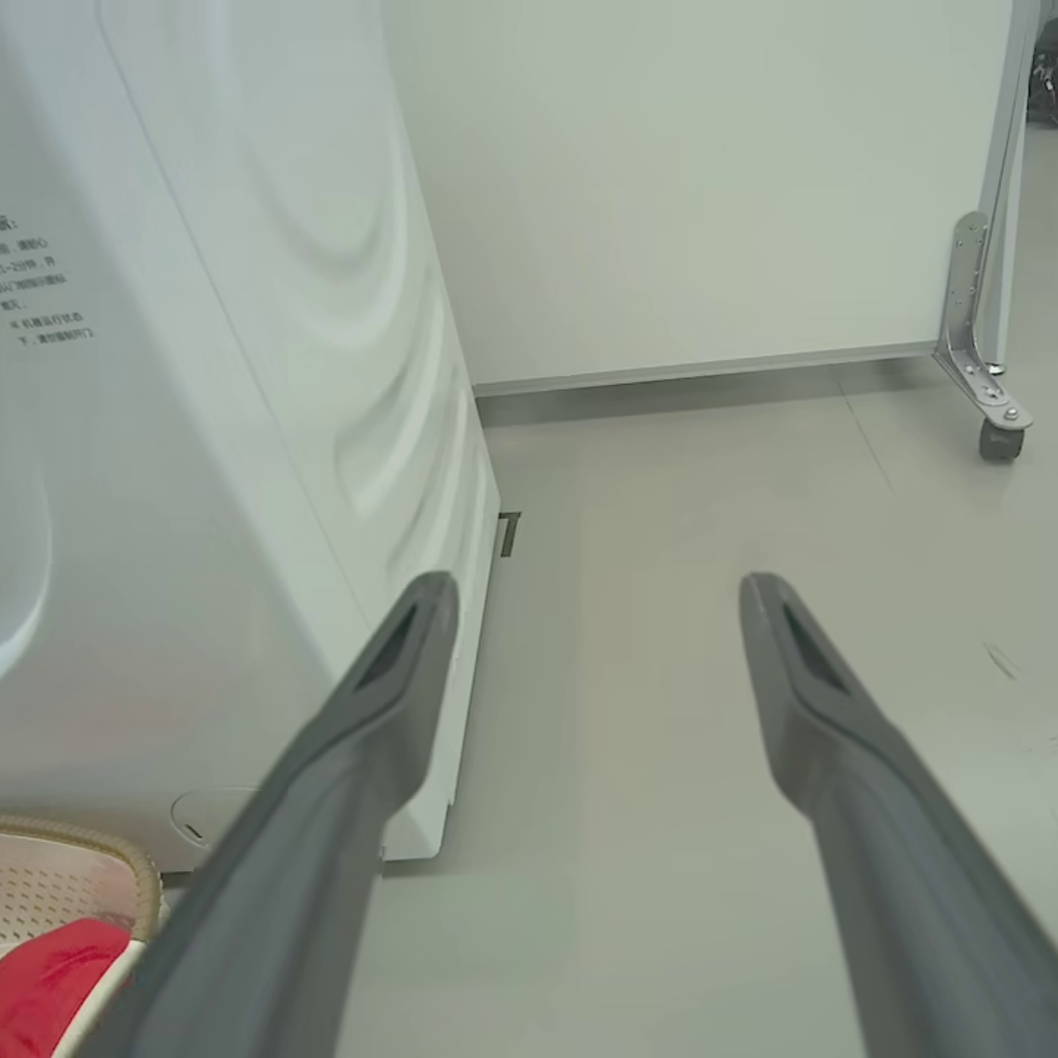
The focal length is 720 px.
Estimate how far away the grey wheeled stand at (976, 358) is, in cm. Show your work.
Real size ≈ 25.1 cm
Endpoints: (952, 243), (999, 460)
Size in pixels = √((999 − 952)² + (460 − 243)²) = 222 px
Depth = focal length × real size ÷ size in pixels = 720 × 25.1 ÷ 222 = 81.4 cm
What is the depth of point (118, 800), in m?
0.438
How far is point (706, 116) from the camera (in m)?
0.708
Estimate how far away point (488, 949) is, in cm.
47.2
